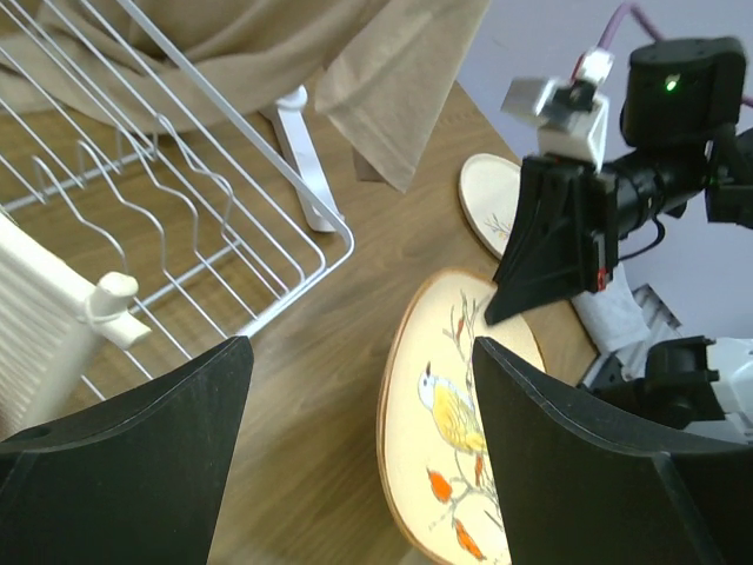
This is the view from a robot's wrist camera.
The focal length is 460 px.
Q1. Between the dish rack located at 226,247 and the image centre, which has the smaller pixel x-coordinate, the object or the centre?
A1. the object

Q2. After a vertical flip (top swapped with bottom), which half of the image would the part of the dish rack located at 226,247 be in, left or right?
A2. left

